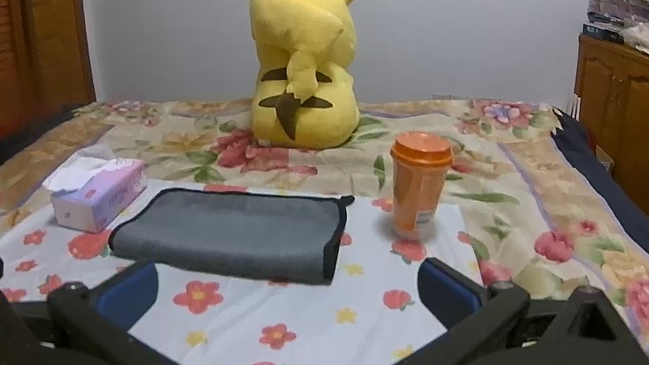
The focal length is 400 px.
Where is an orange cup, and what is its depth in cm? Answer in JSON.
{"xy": [422, 157], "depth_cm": 45.7}
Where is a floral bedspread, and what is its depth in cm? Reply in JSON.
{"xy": [541, 229], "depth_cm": 53.3}
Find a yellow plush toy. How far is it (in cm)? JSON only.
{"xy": [304, 32], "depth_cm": 73.0}
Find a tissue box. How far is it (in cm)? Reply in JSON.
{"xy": [88, 208], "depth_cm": 51.2}
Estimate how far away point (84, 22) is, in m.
1.804
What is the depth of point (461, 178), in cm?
69.9
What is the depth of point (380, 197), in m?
0.646
